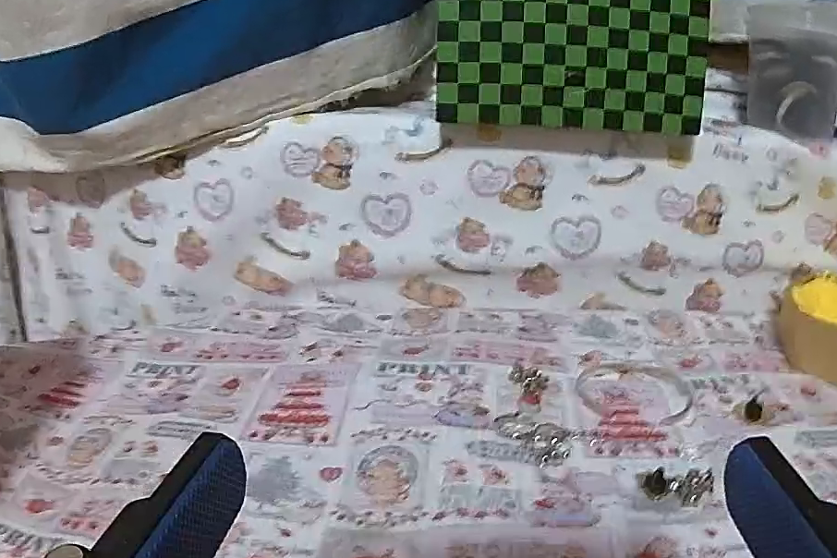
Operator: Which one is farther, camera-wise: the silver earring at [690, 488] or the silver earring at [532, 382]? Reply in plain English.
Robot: In terms of distance to the camera, between the silver earring at [690, 488] and the silver earring at [532, 382] the larger belongs to the silver earring at [532, 382].
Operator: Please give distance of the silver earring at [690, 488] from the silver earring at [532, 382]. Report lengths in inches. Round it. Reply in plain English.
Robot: The direct distance between the silver earring at [690, 488] and the silver earring at [532, 382] works out to 5in.
